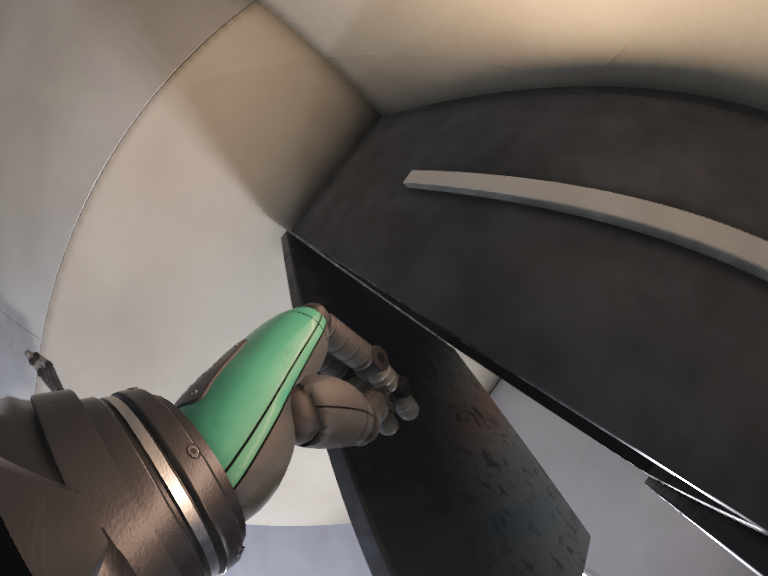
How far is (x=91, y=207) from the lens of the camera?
29.6 centimetres

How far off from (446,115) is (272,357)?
1.259 feet

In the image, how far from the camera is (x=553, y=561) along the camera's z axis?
7.98 inches

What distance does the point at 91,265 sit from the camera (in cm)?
32.1

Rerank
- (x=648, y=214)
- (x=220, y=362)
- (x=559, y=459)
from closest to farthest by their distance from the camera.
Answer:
(x=220, y=362), (x=648, y=214), (x=559, y=459)

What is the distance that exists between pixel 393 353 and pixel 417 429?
0.14 metres

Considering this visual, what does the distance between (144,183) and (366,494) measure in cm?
50.6

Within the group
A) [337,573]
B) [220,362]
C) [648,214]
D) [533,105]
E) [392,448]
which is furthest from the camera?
[337,573]

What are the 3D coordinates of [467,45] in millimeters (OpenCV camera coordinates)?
(98, -284, 256)

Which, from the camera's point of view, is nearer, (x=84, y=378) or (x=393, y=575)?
(x=393, y=575)

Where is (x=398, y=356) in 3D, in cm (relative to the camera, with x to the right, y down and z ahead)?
(2.1, 9.7, 41.2)

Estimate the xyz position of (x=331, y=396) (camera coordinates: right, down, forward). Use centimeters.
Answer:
(-1.8, 3.7, 9.6)

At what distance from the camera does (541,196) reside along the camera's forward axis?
0.18 m

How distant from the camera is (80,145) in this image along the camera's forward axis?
0.25m

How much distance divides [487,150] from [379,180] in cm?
15.7

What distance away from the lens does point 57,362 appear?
303 mm

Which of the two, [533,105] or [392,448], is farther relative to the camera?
[533,105]

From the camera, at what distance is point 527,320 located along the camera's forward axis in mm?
159

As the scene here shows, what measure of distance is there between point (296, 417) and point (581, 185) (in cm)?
22.1

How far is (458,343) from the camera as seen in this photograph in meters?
0.81

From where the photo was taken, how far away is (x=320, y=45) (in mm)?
386

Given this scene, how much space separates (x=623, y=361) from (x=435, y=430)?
23.7cm

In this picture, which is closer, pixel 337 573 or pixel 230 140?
pixel 230 140
